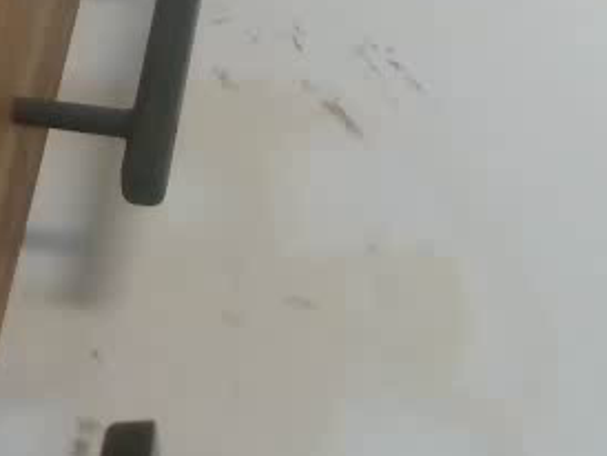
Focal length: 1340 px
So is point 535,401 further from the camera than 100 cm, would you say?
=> No.
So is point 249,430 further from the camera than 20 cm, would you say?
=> Yes.
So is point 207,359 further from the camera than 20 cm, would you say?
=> Yes.
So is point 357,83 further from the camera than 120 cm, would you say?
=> No.
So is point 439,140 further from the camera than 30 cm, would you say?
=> Yes.
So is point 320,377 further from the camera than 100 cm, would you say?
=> No.
